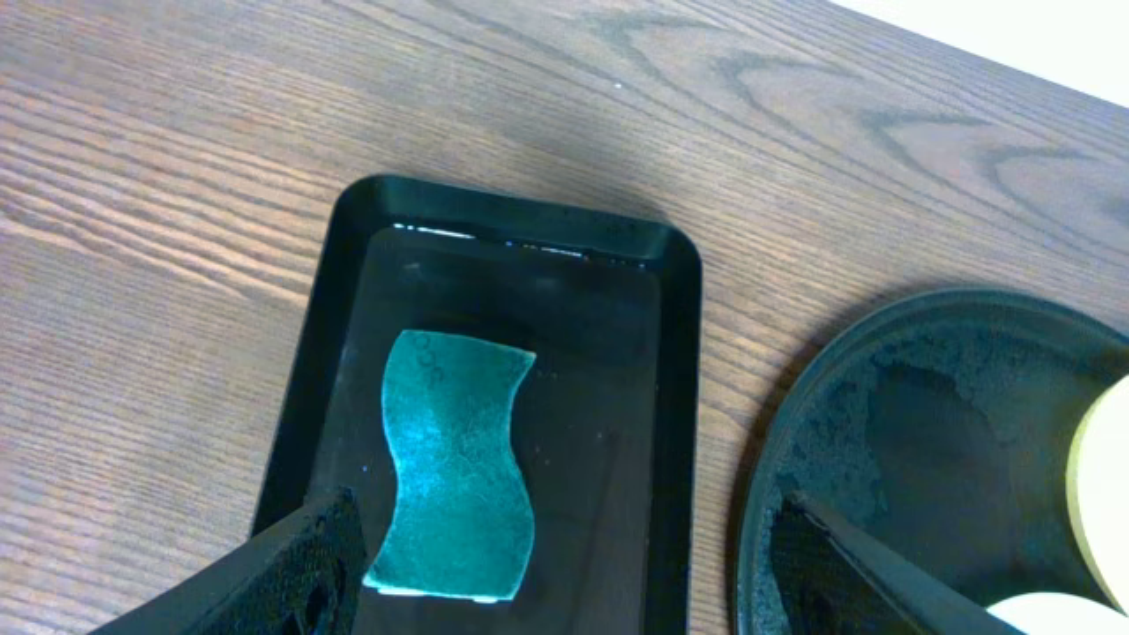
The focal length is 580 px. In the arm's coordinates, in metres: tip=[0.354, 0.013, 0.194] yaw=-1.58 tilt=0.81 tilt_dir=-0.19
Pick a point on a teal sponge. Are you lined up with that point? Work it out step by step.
Teal sponge: pixel (456, 547)
Spot straight below the gripper: (496, 518)
Offset right in the picture ≈ -0.017 m
Offset up in the picture ≈ -0.012 m
Picture right, in the arm's axes = (cos(yaw), sin(yaw)) = (cos(-1.58), sin(-1.58)) = (-0.009, -1.000)
Picture up, in the arm's axes = (-sin(yaw), cos(yaw)) = (1.000, -0.009)
Move = offset right × picture right + offset up × picture up = -0.017 × (-0.009, -1.000) + (-0.012) × (1.000, -0.009) = (-0.012, 0.017) m
Target = tip + move = (0.354, 0.013) + (-0.012, 0.017) = (0.342, 0.030) m
Distance to move = √((-0.012)² + 0.017²) = 0.021 m
Lined up (within 0.02 m)? 0.021 ≥ 0.02, so no
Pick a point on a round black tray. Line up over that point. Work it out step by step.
Round black tray: pixel (935, 406)
Spot straight below the gripper: (496, 518)
Offset right in the picture ≈ 0.259 m
Offset up in the picture ≈ 0.063 m
Picture right, in the arm's axes = (cos(yaw), sin(yaw)) = (cos(-1.58), sin(-1.58)) = (-0.009, -1.000)
Picture up, in the arm's axes = (-sin(yaw), cos(yaw)) = (1.000, -0.009)
Move = offset right × picture right + offset up × picture up = 0.259 × (-0.009, -1.000) + 0.063 × (1.000, -0.009) = (0.061, -0.260) m
Target = tip + move = (0.354, 0.013) + (0.061, -0.260) = (0.415, -0.247) m
Distance to move = √(0.061² + (-0.260)²) = 0.267 m
Lined up already (within 0.02 m)? 0.267 ≥ 0.02, so no
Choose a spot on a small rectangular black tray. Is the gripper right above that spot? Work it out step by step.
Small rectangular black tray: pixel (558, 281)
Spot straight below the gripper: (496, 518)
Offset right in the picture ≈ 0.031 m
Offset up in the picture ≈ 0.127 m
Picture right, in the arm's axes = (cos(yaw), sin(yaw)) = (cos(-1.58), sin(-1.58)) = (-0.009, -1.000)
Picture up, in the arm's axes = (-sin(yaw), cos(yaw)) = (1.000, -0.009)
Move = offset right × picture right + offset up × picture up = 0.031 × (-0.009, -1.000) + 0.127 × (1.000, -0.009) = (0.127, -0.032) m
Target = tip + move = (0.354, 0.013) + (0.127, -0.032) = (0.481, -0.019) m
Distance to move = √(0.127² + (-0.032)²) = 0.131 m
Lined up (within 0.02 m)? 0.131 ≥ 0.02, so no
